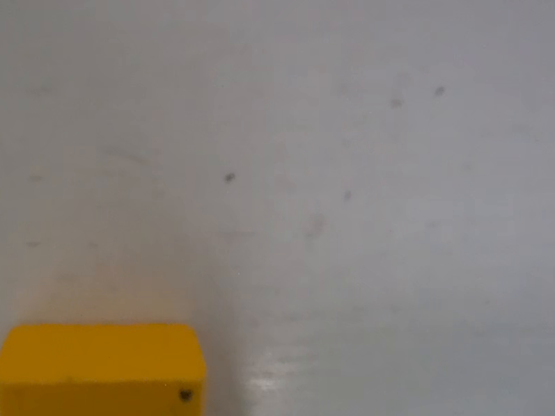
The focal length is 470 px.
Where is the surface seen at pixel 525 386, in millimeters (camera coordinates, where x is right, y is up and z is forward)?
(41, -30, 94)

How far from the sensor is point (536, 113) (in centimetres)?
7.7

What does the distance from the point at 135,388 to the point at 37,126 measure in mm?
35

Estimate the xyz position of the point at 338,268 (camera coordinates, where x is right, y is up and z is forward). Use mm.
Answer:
(8, -9, 77)

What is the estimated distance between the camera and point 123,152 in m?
0.062

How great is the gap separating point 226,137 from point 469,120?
0.032 meters

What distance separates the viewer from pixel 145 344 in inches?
2.58

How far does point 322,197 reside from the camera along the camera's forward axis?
0.073 m

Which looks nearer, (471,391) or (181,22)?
(181,22)

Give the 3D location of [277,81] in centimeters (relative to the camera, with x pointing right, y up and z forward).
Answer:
(-0.1, 1.5, 6.6)

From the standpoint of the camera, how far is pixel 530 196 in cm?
8.1

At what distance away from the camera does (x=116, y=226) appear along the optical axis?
65 millimetres

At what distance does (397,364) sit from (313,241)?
0.092 feet

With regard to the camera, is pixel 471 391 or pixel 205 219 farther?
pixel 471 391

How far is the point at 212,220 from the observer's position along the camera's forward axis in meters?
0.069

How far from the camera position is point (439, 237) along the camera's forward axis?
7.9 centimetres

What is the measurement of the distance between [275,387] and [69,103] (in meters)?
0.055

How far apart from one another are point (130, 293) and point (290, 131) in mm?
32

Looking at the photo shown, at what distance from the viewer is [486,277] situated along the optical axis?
84 mm

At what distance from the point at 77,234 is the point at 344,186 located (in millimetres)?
38
